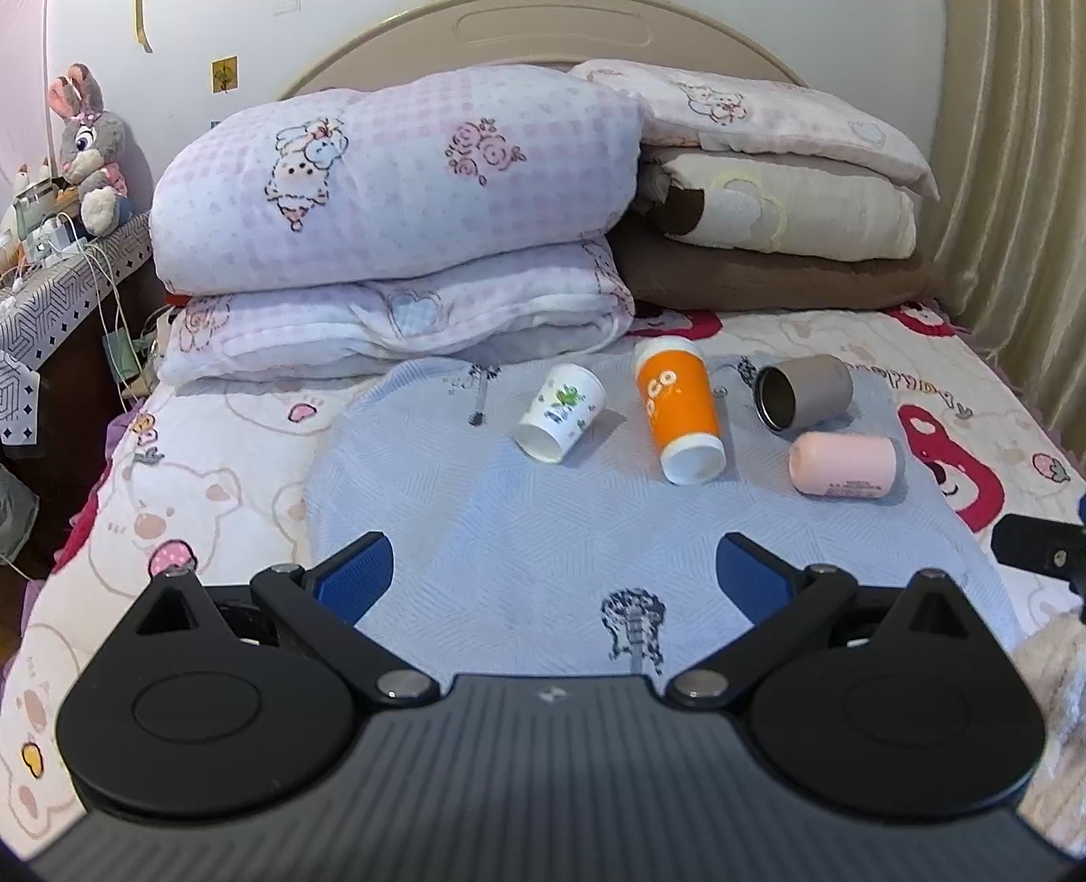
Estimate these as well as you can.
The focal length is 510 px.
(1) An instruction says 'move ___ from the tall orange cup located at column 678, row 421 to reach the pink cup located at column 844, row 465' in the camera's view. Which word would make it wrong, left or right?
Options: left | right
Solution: left
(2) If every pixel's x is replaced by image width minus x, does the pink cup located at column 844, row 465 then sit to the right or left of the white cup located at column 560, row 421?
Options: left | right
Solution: left
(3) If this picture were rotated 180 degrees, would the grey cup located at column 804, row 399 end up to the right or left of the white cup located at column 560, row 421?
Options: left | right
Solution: left
